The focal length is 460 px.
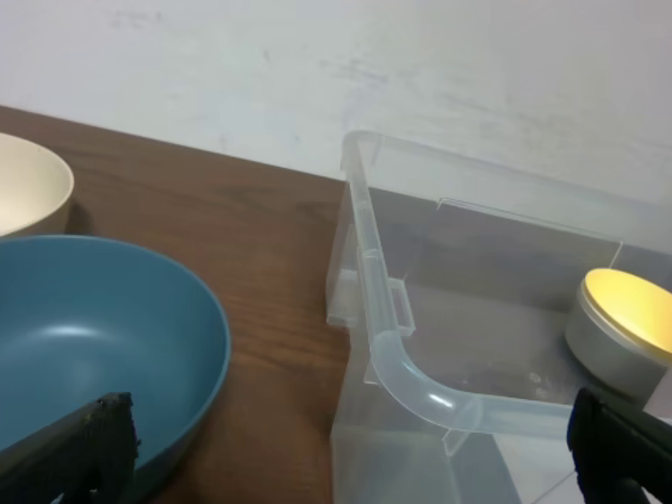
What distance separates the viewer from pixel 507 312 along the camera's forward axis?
442mm

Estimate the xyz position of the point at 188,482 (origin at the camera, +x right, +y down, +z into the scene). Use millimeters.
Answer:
(-78, 122, 241)

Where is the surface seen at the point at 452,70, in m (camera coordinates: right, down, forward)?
(0.143, -0.221, 0.551)

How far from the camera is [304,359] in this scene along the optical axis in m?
0.335

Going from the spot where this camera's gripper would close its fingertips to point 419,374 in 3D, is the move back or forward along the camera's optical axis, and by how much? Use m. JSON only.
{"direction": "forward", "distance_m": 0.062}

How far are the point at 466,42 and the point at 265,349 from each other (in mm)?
430

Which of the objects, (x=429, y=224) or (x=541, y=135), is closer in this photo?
(x=429, y=224)

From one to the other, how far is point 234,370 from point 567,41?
0.529 m

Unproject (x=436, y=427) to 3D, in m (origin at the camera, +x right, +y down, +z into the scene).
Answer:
(0.036, 0.063, 0.163)

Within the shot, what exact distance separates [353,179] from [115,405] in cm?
22.2

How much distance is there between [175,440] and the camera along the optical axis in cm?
18.6

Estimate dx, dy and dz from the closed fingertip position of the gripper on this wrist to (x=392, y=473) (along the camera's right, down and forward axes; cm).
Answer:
(2.4, 6.4, 10.4)

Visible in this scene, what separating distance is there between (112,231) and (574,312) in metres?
0.413

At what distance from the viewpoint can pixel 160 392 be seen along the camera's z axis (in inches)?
10.88

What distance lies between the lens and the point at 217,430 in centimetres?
27.1

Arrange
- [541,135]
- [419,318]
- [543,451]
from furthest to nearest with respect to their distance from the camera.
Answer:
[541,135], [419,318], [543,451]

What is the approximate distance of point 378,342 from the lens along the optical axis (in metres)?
0.167

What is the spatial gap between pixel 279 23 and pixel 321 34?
0.049 metres

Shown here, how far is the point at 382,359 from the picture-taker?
161 millimetres

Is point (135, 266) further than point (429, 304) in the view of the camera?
No

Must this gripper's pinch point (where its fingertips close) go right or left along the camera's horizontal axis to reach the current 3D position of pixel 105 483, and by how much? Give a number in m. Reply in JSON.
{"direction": "left", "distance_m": 0.044}

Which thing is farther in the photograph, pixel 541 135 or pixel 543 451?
pixel 541 135

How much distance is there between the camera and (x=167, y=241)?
0.414 metres

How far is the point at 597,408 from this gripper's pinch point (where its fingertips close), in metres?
0.050

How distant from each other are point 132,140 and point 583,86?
56.8 centimetres

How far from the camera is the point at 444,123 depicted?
23.05 inches

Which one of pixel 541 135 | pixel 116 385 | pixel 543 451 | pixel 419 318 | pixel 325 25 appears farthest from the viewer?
pixel 541 135
